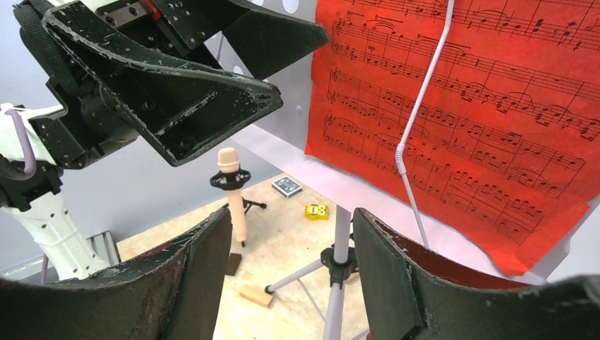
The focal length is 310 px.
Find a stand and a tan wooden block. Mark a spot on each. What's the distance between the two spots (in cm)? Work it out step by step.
Stand: pixel (338, 256), depth ~ 42.0 cm
Tan wooden block: pixel (250, 293), depth ~ 69.4 cm
Gap in the image plane ~ 23.0 cm
Depth gap = 69.4 - 42.0 = 27.4 cm
Straight-line distance = sqrt(gap in the image plane**2 + depth gap**2) = sqrt(23.0**2 + 27.4**2) = 35.8 cm
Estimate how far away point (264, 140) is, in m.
0.346
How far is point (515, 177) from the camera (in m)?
0.183
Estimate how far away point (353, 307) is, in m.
0.668
